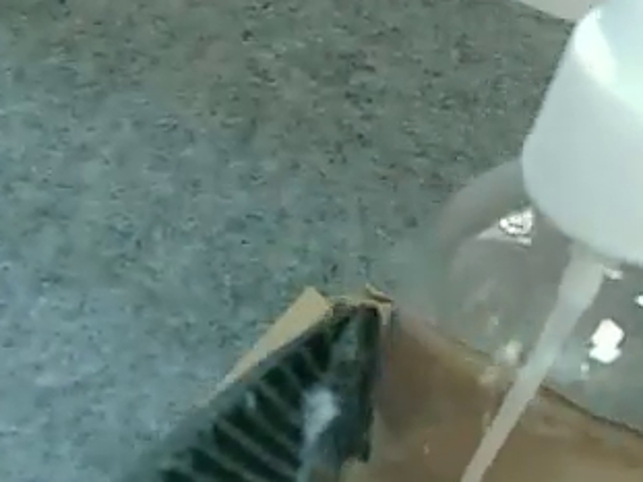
Estimate how far from the lens the capped bottle @ (623, 340) is. (Unit: cm) Leave out the unit.
9.7
I'm wondering how far the spot at (259, 102) is from the capped bottle @ (623, 340). (Unit: cm) Leave out the unit.
17.3
How far back from the lens is the spot at (112, 48) (cm)? Leave out the unit.
26.9
Need to know how much deeper the spot at (242, 65) is than the spot at (623, 307). (Unit: cm) Leave out the unit.
17.0
At what distance from the camera does the spot at (389, 352) appear (cm)? Leave out the unit.
11.2
Tell me the distance from the camera to the spot at (259, 102). (Unit: cm) Leave out the unit.
25.6
